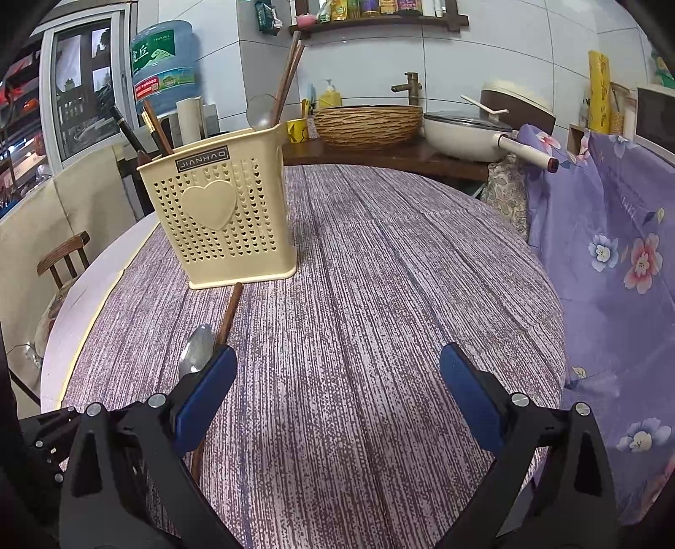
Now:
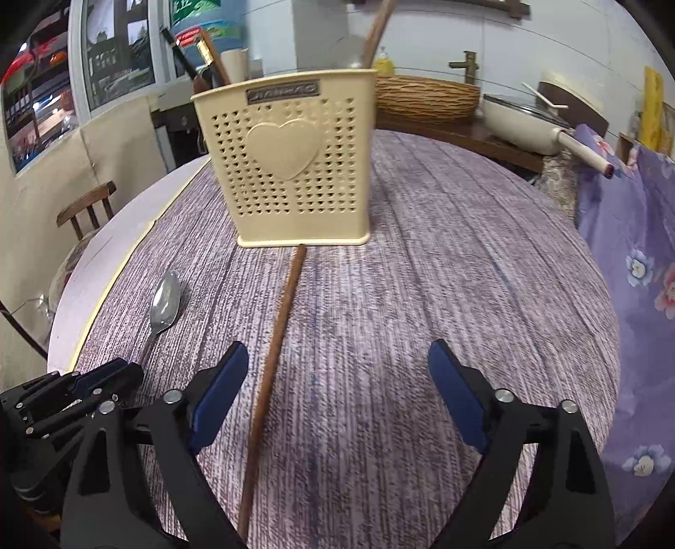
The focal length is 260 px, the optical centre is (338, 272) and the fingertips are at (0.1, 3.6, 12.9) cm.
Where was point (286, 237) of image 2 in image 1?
[226, 278]
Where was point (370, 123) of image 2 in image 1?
[275, 174]
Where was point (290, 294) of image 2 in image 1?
[226, 325]
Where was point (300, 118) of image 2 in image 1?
[218, 179]
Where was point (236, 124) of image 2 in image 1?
[172, 189]
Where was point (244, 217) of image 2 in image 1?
[191, 264]
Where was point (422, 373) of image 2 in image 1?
[331, 381]
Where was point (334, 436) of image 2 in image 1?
[258, 435]
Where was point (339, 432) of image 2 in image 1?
[262, 432]
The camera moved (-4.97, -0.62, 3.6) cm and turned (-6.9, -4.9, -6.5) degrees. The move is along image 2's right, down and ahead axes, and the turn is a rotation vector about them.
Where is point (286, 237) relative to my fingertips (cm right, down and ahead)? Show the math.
Match in image 1: (226, 278)
Lens distortion: too large to triangulate
Depth ≈ 24.3 cm
Right of the camera = (x − centre x) × depth / focal length = (286 − 338) × 24.3 / 260 = -4.9 cm
Down from the camera = (y − centre y) × depth / focal length = (237 − 272) × 24.3 / 260 = -3.3 cm
From the fingertips = (right, down, depth) − fingertips = (-4.9, -3.3, 24.3) − (0.1, 3.6, 12.9) = (-5.0, -6.9, 11.4) cm
If I closed now, would that point be between the fingertips? no
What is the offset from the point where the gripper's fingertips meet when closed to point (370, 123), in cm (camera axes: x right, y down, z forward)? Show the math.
Match in image 1: (275, 174)
Lens distortion: too large to triangulate
Depth ≈ 16.4 cm
Right of the camera ≈ 2.3 cm
Down from the camera ≈ -10.7 cm
From the fingertips = (right, down, depth) − fingertips = (2.3, -10.7, 16.4) − (0.1, 3.6, 12.9) = (2.2, -14.3, 3.5) cm
If I closed now, would that point be between the fingertips? no
